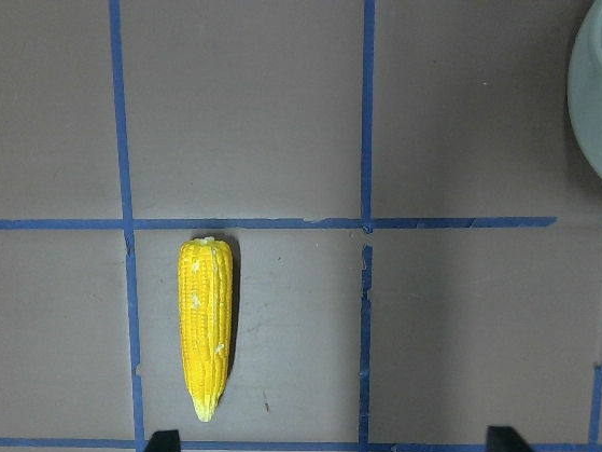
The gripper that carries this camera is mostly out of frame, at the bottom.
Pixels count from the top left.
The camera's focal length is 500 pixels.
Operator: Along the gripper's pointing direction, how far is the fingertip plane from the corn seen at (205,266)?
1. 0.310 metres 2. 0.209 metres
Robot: 1
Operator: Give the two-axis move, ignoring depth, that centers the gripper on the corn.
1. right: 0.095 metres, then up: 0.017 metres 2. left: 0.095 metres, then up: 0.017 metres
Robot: 2
